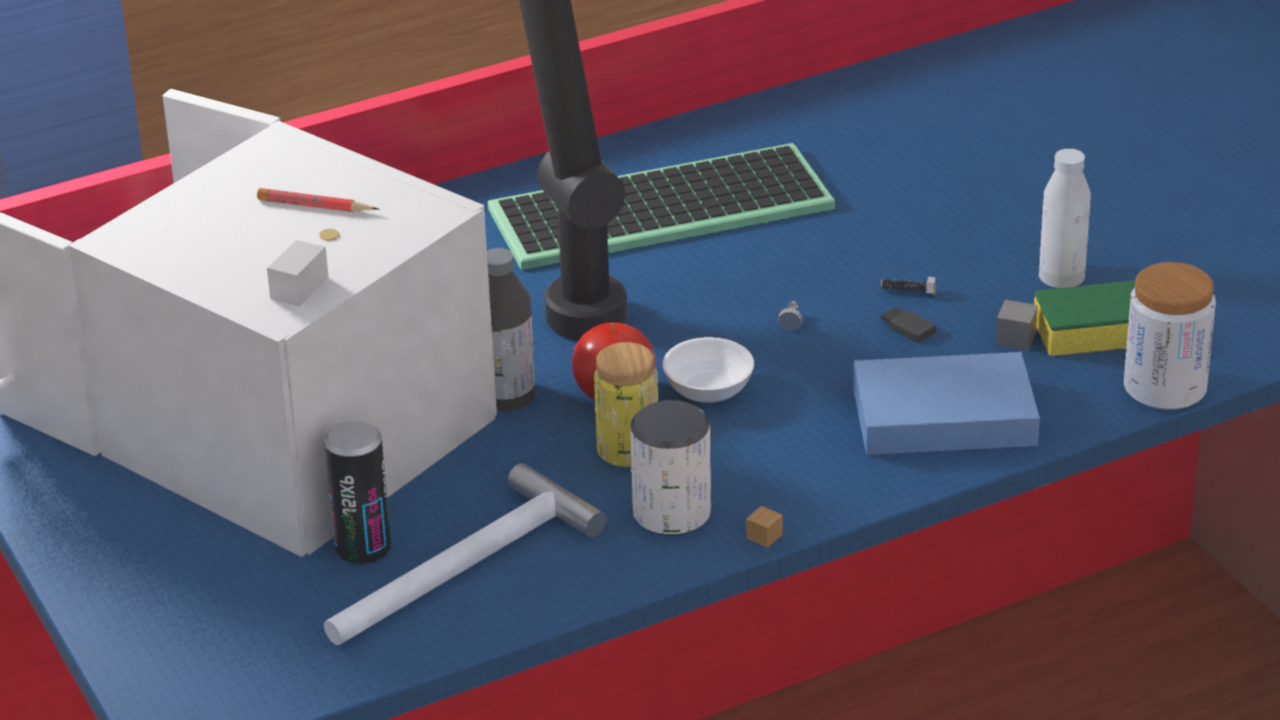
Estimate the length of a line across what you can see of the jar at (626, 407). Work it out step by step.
Real size ≈ 12.3 cm
Endpoints: (626, 342), (626, 467)
Size in pixels = 467 − 342 = 125 px
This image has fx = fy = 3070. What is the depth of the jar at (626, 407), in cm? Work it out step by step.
Depth = focal length × real size ÷ size in pixels = 3070 × 12.3 ÷ 125 = 302.1 cm
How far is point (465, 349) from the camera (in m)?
2.975
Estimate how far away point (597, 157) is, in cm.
307.2
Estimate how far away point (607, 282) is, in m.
3.162
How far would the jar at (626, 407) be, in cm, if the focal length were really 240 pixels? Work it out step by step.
Depth = focal length × real size ÷ size in pixels = 240 × 12.3 ÷ 125 = 23.6 cm
